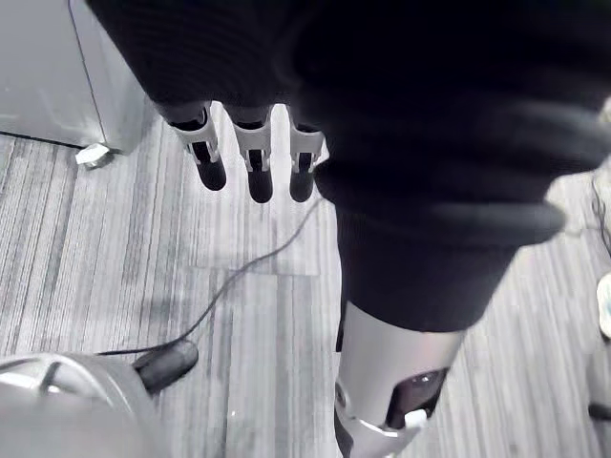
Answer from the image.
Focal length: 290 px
Input: Work out how far point [533, 282] is from the camera's viewpoint. Roughly is fine.
Output: 39 inches
Input: Say which is more distant from the camera: point [297, 75] or point [134, 184].
Output: point [134, 184]
Input: Point [179, 189] vs point [315, 215]: is the first one nearer the camera? (Y/N)
Output: Y
Input: Point [166, 65] is less than 2 inches from camera, true? (Y/N)
Output: N
Input: How far is point [115, 40] from me, looking through this camera? Roughly is fine.
Output: 3 inches
Input: dist point [115, 40] to point [297, 75]? Roughly is fine.
Output: 2 inches
Input: Please compute the straight-line distance between point [315, 215] and point [134, 184]. Roughly is fine.
Output: 16 inches
